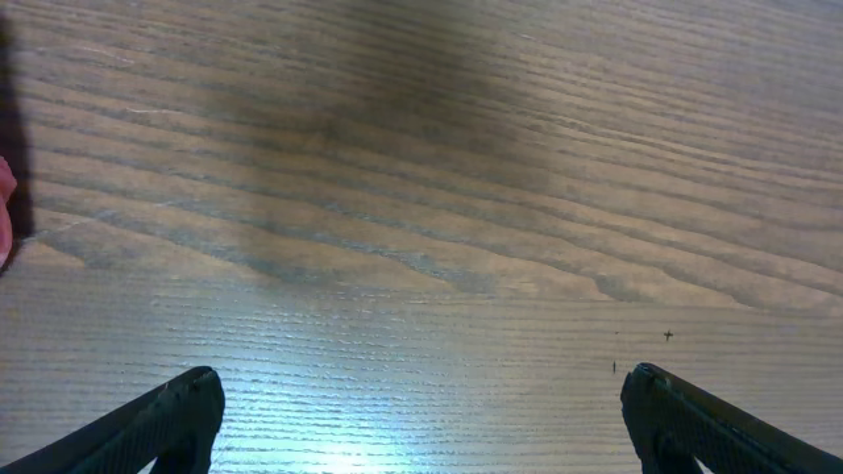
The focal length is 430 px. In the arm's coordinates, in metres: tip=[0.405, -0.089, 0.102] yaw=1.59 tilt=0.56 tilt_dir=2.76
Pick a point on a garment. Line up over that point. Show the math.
Garment: at (7, 179)
Spot straight below the gripper: (365, 321)
Offset right in the picture ≈ -0.140 m
Offset up in the picture ≈ 0.059 m
Picture right, in the arm's axes = (cos(yaw), sin(yaw)) = (cos(1.59), sin(1.59)) = (-0.019, 1.000)
Picture up, in the arm's axes = (-sin(yaw), cos(yaw)) = (-1.000, -0.019)
Move = offset right × picture right + offset up × picture up = -0.140 × (-0.019, 1.000) + 0.059 × (-1.000, -0.019) = (-0.056, -0.141) m
Target = tip + move = (0.405, -0.089) + (-0.056, -0.141) = (0.349, -0.230) m
Length of the move = √((-0.056)² + (-0.141)²) = 0.152 m
Already lined up (within 0.02 m)? 0.152 ≥ 0.02, so no
